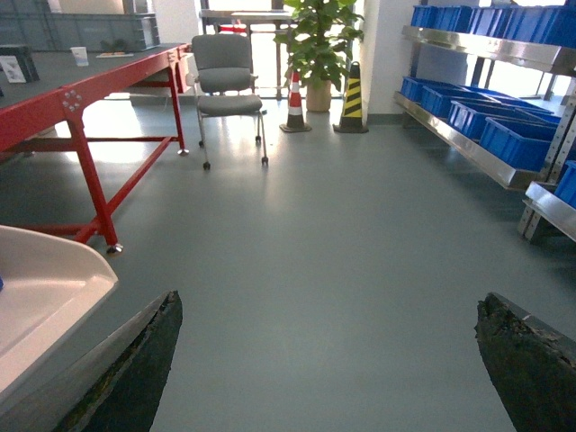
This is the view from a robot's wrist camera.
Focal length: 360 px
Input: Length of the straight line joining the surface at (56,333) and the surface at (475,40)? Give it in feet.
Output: Around 8.7 ft.
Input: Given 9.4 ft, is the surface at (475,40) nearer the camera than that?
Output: Yes.
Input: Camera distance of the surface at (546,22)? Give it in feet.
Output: Around 5.4 ft.
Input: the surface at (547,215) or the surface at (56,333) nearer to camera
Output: The surface at (56,333).
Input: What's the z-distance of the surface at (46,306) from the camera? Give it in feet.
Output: Around 0.9 ft.
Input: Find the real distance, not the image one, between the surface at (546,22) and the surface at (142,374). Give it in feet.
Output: Around 7.2 ft.
